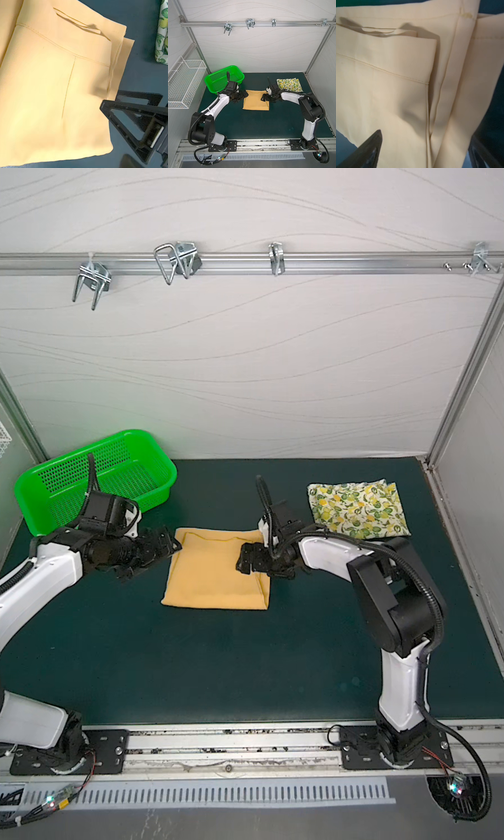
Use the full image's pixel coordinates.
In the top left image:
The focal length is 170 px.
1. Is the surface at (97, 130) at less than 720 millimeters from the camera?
yes
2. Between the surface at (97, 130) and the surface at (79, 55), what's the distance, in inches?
approx 5.0 inches
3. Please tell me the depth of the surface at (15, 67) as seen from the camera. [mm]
It's about 177 millimeters away.
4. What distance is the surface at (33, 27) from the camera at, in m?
Roughly 0.185 meters.
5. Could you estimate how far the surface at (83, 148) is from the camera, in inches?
Roughly 11.1 inches from the viewpoint.
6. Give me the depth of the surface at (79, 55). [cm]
About 24.5 centimeters from the camera.
